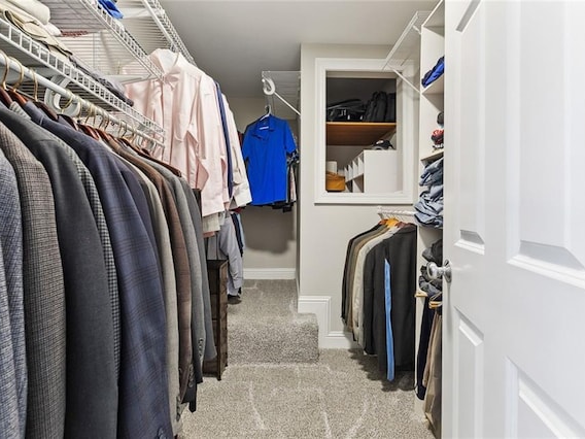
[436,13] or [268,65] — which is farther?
[268,65]

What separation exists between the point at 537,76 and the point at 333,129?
2203mm

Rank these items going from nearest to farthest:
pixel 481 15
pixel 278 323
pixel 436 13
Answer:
1. pixel 481 15
2. pixel 436 13
3. pixel 278 323

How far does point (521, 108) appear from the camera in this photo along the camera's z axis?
1.83 feet

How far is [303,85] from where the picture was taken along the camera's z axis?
2.30 metres

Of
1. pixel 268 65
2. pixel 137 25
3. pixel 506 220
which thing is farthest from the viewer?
pixel 268 65

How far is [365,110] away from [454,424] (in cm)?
232

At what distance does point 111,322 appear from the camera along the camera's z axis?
52 centimetres

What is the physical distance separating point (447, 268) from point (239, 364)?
1.54 metres

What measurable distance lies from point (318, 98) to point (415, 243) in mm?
1198

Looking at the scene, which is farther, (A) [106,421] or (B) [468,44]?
(B) [468,44]

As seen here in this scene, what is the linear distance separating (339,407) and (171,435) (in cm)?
118

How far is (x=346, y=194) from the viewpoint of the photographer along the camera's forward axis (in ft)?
7.71

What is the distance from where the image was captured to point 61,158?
1.68ft

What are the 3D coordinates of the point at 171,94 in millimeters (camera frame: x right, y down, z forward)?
(-565, -585, 1571)

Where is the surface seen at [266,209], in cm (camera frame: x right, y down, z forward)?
(-27, -10, 343)

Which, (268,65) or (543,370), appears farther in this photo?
(268,65)

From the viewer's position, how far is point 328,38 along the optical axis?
7.24 feet

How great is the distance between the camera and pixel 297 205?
3.18 metres

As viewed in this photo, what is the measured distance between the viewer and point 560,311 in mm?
460

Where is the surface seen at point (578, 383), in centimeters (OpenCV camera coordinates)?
(37, 21, 43)

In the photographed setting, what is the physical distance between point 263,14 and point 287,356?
6.58ft

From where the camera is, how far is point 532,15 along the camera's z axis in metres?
0.53
